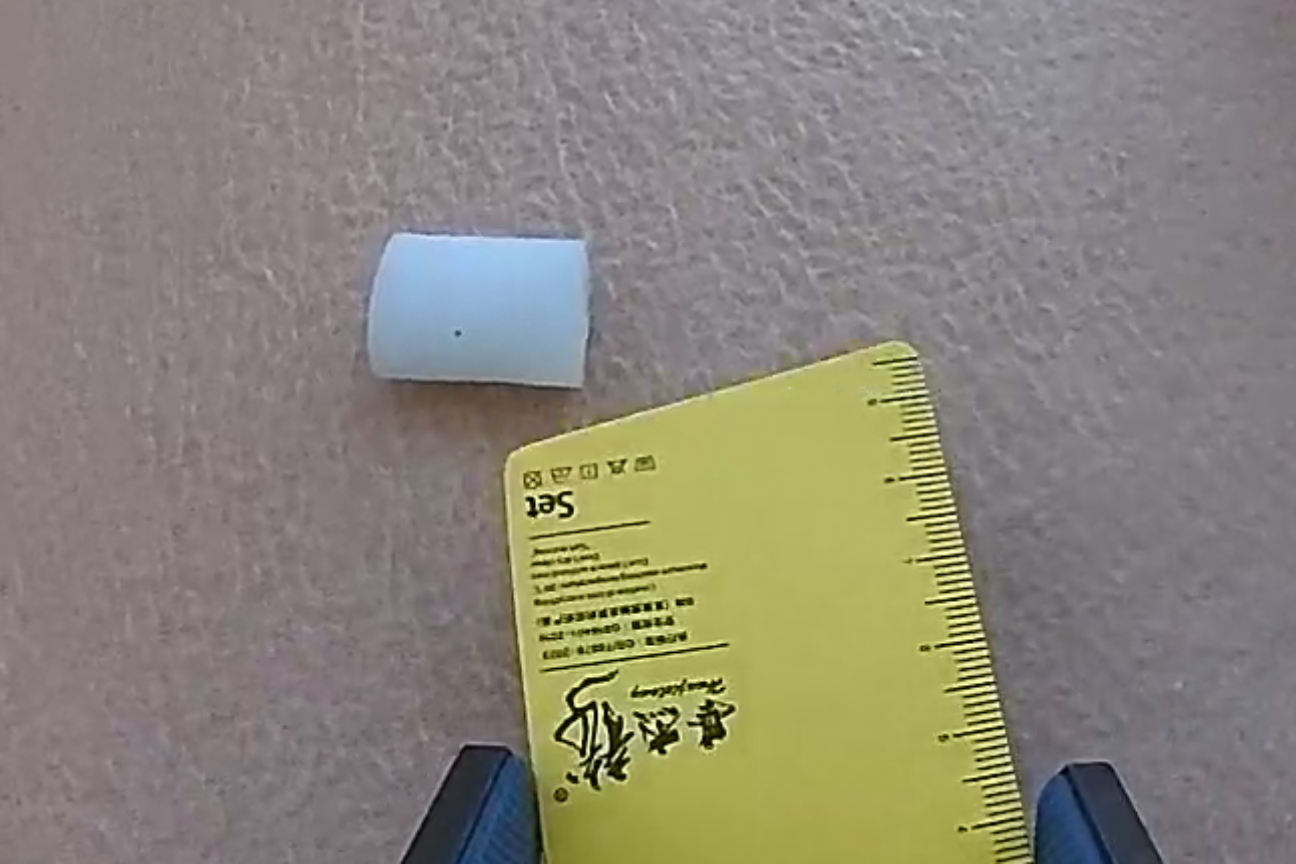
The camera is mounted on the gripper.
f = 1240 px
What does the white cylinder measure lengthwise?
About 30 millimetres, I think.
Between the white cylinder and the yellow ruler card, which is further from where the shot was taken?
The white cylinder is further away.
